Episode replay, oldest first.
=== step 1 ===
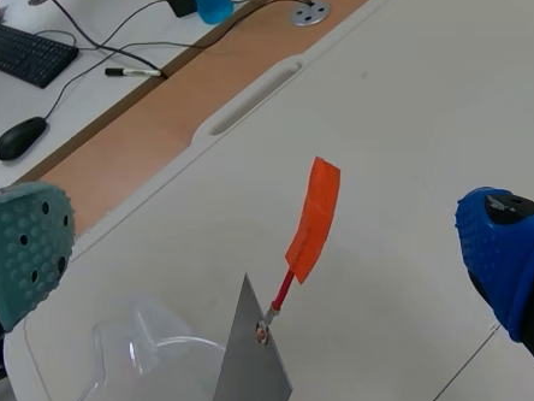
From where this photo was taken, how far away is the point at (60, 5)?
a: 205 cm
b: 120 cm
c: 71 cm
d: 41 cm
b
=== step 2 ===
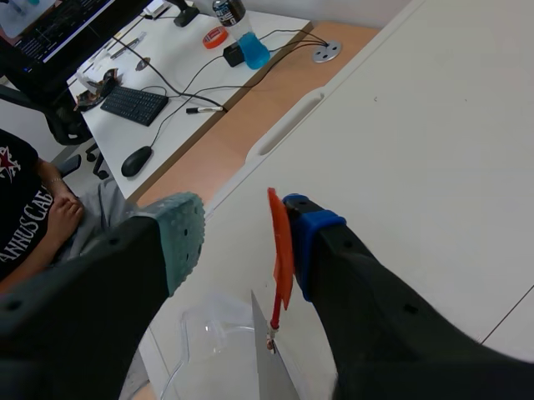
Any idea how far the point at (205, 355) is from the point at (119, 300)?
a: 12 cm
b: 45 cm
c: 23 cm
c
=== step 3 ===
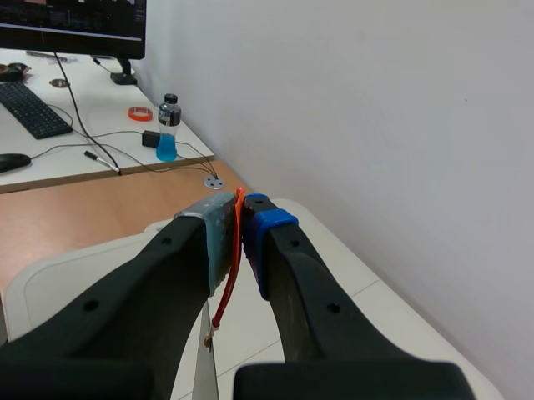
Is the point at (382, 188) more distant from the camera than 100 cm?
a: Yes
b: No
b
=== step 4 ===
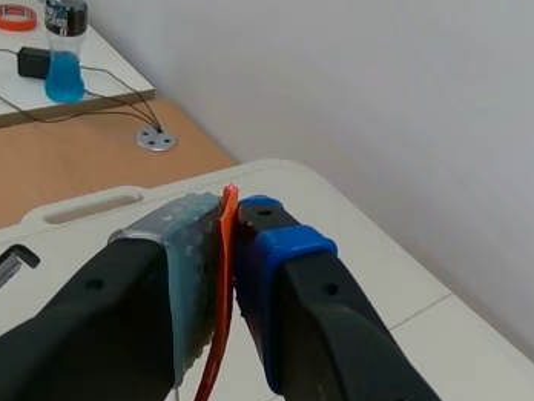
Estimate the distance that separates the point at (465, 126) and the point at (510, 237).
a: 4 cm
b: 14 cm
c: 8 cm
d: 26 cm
b
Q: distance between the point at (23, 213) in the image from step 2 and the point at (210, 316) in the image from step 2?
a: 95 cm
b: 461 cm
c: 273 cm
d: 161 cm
a
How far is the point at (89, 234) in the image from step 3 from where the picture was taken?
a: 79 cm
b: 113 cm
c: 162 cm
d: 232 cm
a
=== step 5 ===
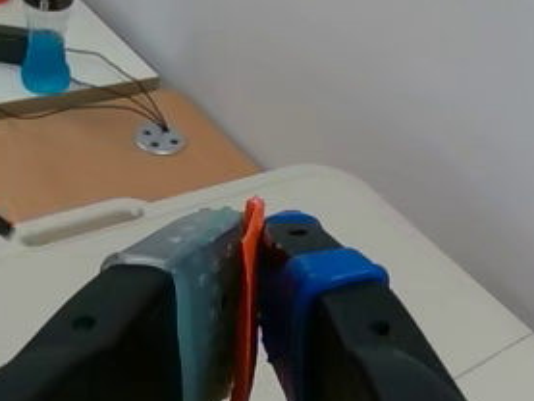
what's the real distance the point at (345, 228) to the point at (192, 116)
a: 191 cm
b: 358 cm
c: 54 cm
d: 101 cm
c
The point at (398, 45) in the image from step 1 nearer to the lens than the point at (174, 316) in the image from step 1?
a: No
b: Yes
a
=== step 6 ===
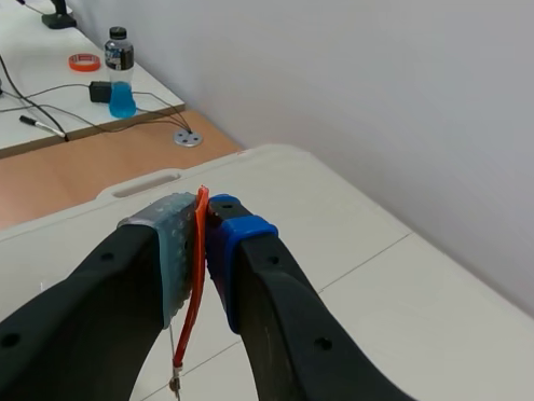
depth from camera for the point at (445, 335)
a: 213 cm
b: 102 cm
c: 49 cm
c
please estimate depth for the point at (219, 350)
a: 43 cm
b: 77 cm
a
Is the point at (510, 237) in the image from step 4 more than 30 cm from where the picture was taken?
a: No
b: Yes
b
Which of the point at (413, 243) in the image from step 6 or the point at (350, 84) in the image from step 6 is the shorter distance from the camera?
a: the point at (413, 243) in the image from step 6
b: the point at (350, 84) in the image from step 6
a
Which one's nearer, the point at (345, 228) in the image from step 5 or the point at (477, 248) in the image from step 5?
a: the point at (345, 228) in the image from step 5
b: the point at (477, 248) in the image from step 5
a
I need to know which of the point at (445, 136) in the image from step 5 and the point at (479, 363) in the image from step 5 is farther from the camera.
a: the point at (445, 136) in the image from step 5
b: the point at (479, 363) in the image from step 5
a
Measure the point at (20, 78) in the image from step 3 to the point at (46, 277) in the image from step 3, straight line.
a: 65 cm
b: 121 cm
b
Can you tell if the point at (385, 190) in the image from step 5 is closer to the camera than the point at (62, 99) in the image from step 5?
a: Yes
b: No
a
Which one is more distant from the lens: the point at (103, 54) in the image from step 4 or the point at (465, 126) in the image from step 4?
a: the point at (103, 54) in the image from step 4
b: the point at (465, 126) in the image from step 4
a
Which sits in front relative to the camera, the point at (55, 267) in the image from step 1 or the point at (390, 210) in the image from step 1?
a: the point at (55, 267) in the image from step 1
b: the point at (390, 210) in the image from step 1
a
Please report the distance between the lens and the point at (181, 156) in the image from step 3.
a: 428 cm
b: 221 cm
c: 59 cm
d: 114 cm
d
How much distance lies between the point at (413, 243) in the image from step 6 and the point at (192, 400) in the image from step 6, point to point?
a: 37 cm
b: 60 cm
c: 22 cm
a
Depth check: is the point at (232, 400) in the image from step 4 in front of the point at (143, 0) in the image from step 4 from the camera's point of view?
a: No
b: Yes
b
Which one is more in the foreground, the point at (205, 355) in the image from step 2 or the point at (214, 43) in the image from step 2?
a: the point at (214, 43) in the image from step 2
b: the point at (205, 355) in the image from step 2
b
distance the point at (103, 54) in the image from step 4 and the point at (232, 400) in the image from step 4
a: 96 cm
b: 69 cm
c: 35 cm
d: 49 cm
a
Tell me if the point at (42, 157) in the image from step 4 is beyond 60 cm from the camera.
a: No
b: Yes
b
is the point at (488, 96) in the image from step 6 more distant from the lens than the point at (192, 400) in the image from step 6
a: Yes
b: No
a
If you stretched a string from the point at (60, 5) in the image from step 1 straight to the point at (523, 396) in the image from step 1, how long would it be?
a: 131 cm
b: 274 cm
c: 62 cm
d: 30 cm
a
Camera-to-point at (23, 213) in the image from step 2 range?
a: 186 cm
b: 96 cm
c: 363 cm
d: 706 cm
b
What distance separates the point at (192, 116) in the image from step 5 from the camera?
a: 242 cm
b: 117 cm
b
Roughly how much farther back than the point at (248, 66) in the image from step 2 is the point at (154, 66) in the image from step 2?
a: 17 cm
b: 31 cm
b
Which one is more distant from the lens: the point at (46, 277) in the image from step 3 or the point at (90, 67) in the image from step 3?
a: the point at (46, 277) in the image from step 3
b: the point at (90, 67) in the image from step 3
b
